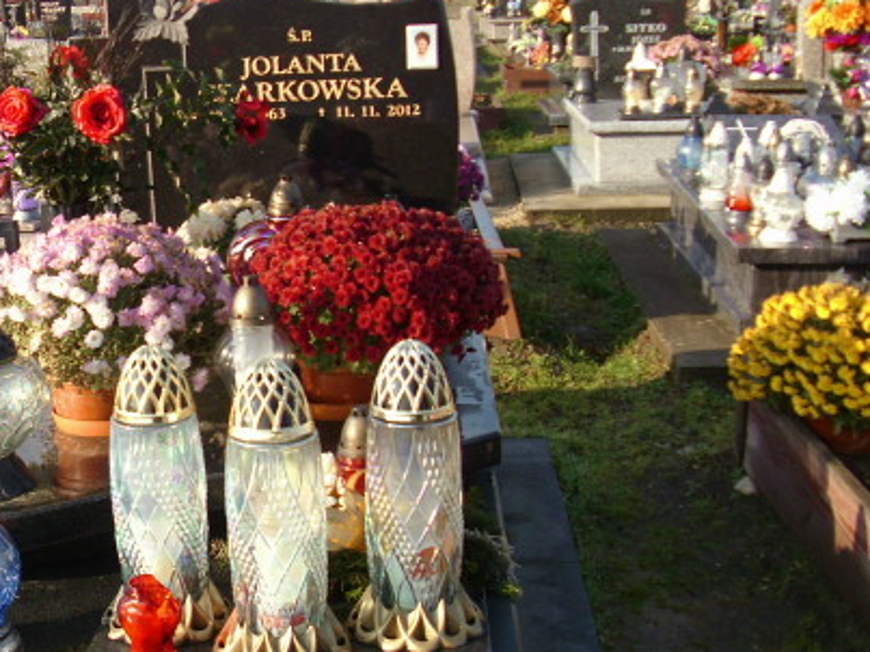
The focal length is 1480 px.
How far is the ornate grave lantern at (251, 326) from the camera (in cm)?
244.9
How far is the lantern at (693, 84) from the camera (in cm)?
825.8
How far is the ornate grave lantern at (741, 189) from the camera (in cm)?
522.7
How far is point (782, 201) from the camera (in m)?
4.960
